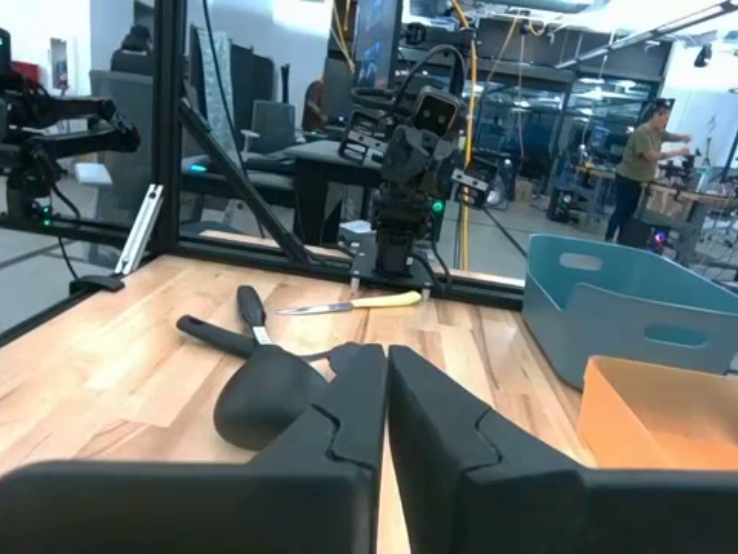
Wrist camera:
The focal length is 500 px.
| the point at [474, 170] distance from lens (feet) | 2 |
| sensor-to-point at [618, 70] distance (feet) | 18 |
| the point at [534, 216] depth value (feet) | 19 |
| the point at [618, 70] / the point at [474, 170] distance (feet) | 19 |
